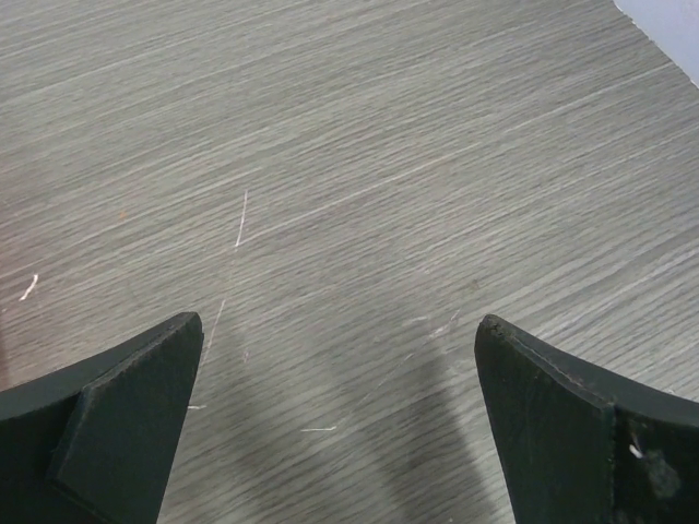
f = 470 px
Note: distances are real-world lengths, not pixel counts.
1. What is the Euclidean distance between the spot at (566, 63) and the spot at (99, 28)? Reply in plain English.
Best guess: 0.251 m.
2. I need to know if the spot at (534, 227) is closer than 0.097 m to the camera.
No
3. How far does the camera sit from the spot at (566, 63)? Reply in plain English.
The depth is 0.246 m.
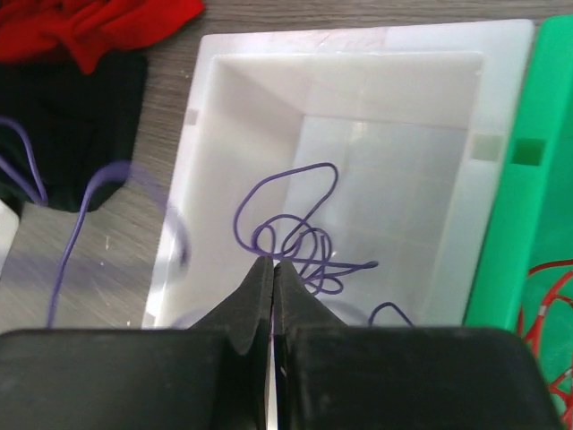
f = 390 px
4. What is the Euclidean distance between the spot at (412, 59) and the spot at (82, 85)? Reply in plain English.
Best guess: 0.298 m.
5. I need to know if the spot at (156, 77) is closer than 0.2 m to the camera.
No
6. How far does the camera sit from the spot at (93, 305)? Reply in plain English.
The depth is 0.311 m.
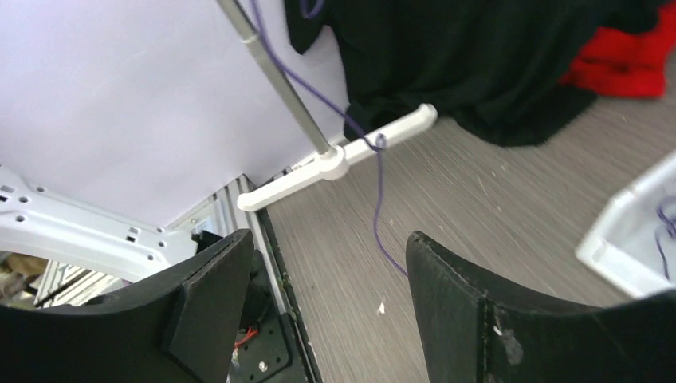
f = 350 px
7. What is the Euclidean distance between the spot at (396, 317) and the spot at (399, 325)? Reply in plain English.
Best guess: 0.011 m.
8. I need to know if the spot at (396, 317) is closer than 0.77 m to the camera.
Yes
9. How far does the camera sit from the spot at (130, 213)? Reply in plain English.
The depth is 0.678 m.
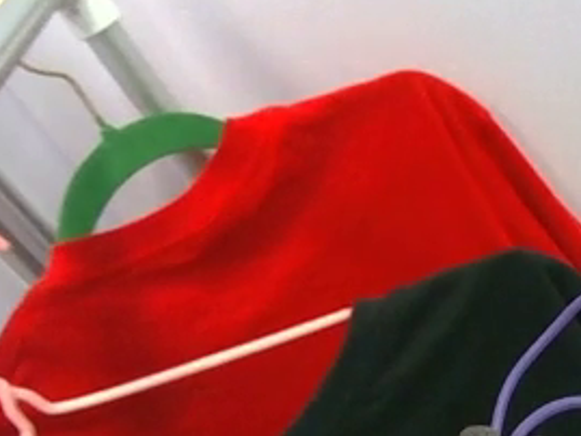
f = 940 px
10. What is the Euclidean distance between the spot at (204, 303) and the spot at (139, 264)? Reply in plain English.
Best guess: 0.044 m.
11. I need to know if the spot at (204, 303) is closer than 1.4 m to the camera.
Yes
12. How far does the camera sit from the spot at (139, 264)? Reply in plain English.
The depth is 0.528 m.
